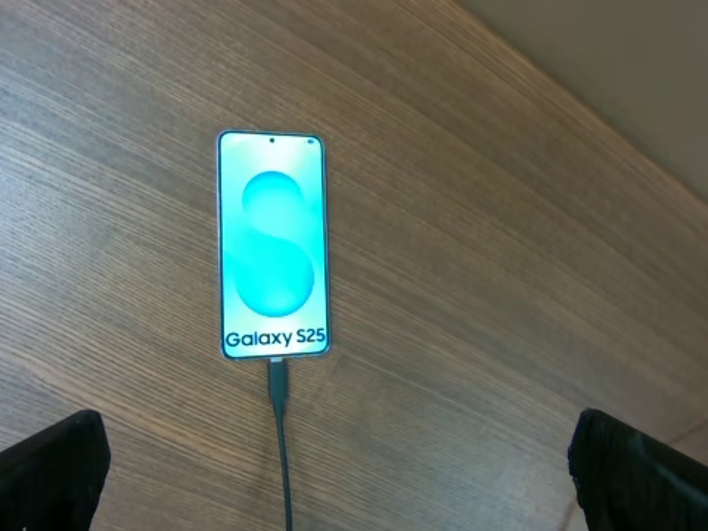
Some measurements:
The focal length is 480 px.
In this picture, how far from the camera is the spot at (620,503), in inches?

roughly 3.2 in

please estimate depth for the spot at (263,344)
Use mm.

roughly 310 mm

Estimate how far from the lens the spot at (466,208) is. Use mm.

roughly 372 mm

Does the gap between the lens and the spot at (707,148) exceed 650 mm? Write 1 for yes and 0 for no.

0

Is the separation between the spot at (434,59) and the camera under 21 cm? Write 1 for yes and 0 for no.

0

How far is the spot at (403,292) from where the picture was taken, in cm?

roughly 34.9 cm

